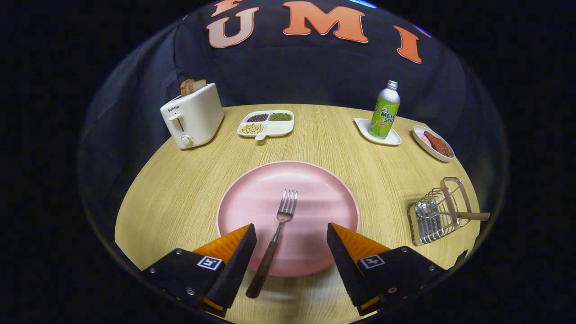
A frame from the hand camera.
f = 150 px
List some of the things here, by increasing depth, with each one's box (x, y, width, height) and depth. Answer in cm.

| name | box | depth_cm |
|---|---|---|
| pink plate | [216, 161, 143, 116] | 16.3 |
| fork with wooden handle | [246, 189, 51, 109] | 20.3 |
| bread slice | [180, 79, 15, 17] | 25.5 |
| white toaster | [160, 83, 64, 66] | 26.9 |
| green soda bottle | [369, 80, 31, 59] | 27.2 |
| white divided tray | [237, 110, 57, 30] | 35.6 |

